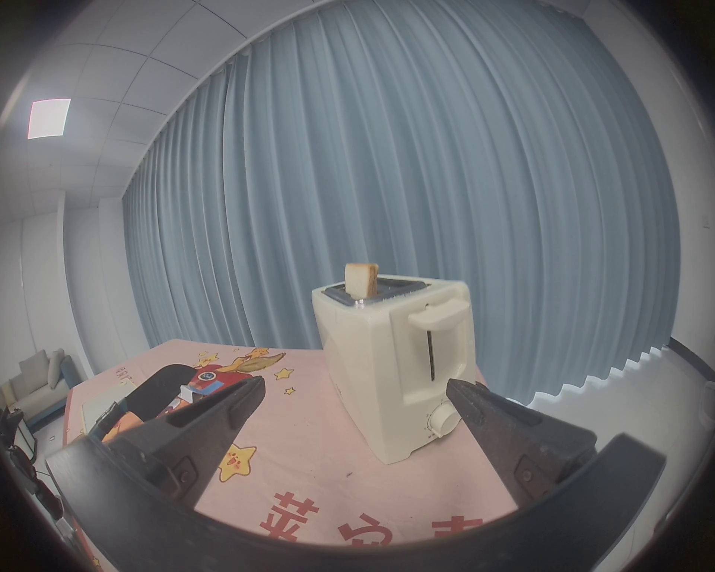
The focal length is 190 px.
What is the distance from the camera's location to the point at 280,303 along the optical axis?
1.076 m

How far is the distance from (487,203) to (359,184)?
0.561 metres

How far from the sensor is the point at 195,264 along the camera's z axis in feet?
4.178

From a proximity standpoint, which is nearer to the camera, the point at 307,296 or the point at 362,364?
the point at 362,364

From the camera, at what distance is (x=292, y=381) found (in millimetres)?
328

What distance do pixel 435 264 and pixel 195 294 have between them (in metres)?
1.769

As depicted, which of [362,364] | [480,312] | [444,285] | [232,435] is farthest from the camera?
[480,312]

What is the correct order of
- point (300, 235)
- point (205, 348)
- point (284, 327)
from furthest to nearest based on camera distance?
point (284, 327), point (300, 235), point (205, 348)

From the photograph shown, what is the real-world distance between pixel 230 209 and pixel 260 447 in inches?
48.82

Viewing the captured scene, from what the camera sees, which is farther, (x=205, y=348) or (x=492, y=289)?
(x=492, y=289)

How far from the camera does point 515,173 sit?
2.036ft

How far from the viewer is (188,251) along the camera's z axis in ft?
4.147

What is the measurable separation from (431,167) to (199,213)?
153.9 centimetres

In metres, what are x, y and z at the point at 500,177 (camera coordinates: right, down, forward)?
(0.617, -0.464, 0.640)

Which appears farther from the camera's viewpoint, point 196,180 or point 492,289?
point 196,180

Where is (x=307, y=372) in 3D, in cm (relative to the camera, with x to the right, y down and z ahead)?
(-9.4, 17.1, 35.2)

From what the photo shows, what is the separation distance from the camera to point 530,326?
2.377ft

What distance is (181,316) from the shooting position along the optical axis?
59.13 inches

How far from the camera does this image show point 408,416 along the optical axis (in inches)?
5.70

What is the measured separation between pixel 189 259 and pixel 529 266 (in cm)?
222.5

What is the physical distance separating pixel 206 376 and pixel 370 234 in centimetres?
77.4

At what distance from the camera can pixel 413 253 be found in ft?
2.588

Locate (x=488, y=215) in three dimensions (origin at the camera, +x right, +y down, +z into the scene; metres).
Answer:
(0.562, -0.296, 0.696)
